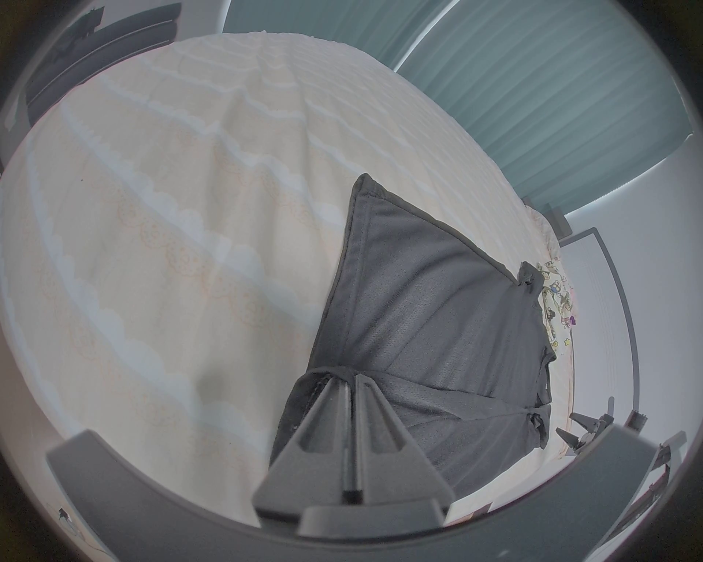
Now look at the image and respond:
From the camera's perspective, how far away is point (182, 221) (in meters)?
0.09

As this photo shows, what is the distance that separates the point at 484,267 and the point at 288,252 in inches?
10.22

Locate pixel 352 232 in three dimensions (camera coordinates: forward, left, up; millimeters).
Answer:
(142, 0, 37)

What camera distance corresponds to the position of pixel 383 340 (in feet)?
0.41

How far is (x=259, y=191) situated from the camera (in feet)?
0.39

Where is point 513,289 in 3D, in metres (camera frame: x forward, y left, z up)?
(0.285, -0.300, -0.015)

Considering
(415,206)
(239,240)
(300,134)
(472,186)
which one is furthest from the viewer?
(472,186)

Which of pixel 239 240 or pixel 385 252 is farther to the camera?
pixel 385 252

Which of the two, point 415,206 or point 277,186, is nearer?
point 277,186

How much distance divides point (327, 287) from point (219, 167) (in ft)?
0.40

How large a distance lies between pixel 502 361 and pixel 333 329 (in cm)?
24.7

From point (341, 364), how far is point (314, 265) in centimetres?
6.5

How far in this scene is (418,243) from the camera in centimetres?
17.7

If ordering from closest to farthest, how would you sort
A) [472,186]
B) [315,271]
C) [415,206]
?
[315,271] < [415,206] < [472,186]

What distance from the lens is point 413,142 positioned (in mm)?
287

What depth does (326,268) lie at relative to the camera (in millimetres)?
130

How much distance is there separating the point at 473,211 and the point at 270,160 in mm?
349

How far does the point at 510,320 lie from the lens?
0.24 meters

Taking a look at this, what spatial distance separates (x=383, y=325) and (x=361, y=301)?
0.02 m

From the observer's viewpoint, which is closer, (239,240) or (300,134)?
(239,240)

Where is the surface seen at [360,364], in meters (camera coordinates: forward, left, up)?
(0.115, -0.006, -0.053)

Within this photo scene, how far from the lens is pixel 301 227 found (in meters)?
0.13

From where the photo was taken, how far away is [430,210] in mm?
224
